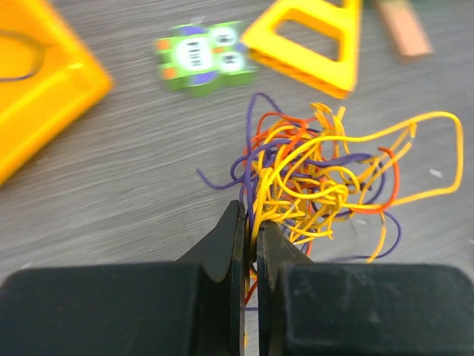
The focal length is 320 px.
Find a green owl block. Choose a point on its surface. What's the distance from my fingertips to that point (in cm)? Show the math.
Where the fingertips would meet: at (252, 218), depth ~ 14.9 cm
Green owl block: at (205, 63), depth ~ 24.3 cm
Forward = object depth - fingertip depth = 24.3 - 14.9 = 9.4 cm
Right of the fingertips ~ -3.8 cm
Down from the fingertips ~ -10.6 cm
Straight-line distance = sqrt(forward**2 + right**2 + down**2) = sqrt(9.4**2 + (-3.8)**2 + (-10.6)**2) = 14.7 cm
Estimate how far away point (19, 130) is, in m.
0.194
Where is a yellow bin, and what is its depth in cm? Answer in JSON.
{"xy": [9, 115], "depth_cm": 18.9}
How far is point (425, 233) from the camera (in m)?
0.251
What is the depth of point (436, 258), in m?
0.249
